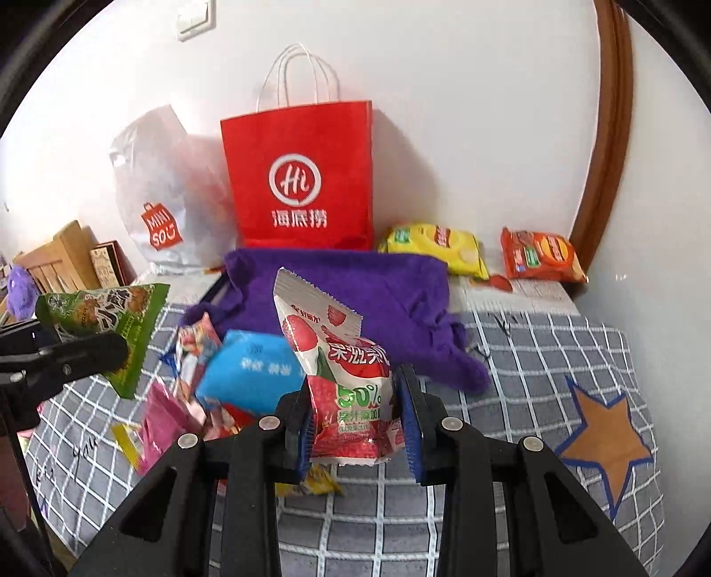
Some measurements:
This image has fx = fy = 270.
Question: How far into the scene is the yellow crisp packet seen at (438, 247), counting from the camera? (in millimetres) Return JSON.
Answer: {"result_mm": 443}

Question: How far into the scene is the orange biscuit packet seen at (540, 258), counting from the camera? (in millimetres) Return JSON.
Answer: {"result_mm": 434}

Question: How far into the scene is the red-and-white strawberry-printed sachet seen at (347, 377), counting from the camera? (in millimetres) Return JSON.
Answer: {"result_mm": 85}

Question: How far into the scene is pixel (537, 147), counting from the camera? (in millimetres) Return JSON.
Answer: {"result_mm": 374}

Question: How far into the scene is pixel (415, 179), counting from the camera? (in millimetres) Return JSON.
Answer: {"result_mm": 458}

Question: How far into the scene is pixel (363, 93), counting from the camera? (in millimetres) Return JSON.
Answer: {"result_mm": 358}

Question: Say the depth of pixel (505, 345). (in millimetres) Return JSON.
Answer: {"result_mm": 313}

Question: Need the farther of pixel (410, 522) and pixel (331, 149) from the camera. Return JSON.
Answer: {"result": "pixel (331, 149)"}

